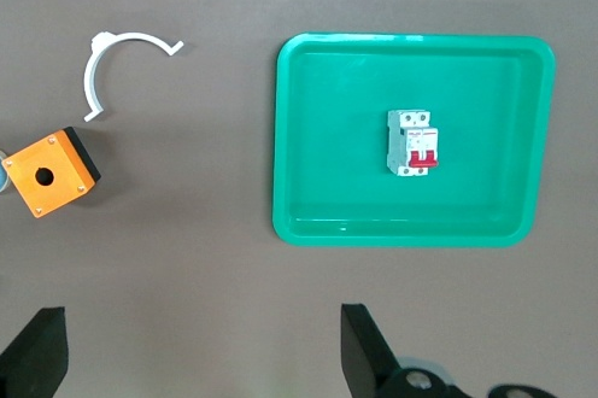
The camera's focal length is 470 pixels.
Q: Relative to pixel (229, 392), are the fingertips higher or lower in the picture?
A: higher
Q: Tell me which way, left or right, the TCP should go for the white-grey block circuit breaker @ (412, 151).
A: right
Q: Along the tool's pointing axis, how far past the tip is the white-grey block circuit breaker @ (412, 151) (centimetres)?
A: 36.3
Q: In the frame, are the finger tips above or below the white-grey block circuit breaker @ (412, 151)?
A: below
